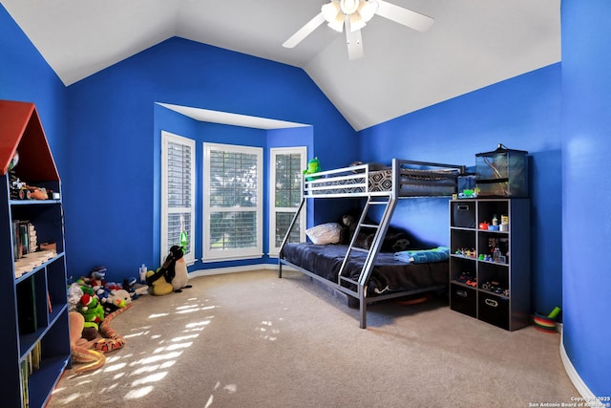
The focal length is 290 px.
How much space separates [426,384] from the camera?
1783 mm

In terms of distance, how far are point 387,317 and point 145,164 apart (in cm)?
334

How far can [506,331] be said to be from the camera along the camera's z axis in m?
2.52

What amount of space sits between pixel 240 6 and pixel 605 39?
3.09 m

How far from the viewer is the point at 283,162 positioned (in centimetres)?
491

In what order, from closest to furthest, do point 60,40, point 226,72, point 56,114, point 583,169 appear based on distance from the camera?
point 583,169
point 60,40
point 56,114
point 226,72

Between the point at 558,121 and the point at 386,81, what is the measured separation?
1.98 m

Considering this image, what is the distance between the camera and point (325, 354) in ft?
7.01

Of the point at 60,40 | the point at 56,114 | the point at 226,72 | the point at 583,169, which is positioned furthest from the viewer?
the point at 226,72

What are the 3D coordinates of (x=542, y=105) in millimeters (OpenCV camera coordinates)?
(2176, -902, 2654)

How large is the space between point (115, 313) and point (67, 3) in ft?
8.80

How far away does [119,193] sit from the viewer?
3514 mm

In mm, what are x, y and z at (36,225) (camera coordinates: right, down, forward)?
(-1708, 134, 1840)

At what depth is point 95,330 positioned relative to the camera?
237 centimetres

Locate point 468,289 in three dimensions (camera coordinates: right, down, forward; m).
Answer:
(1.62, 0.85, 2.89)

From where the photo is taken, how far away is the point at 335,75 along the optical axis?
4.34m

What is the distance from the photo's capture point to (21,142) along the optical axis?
5.34 ft

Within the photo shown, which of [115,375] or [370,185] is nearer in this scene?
[115,375]

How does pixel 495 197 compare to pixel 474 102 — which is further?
pixel 474 102

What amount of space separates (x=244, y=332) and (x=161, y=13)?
337cm

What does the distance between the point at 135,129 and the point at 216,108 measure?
105 cm

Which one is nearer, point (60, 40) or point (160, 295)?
point (60, 40)

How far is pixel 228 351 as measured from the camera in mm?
2189
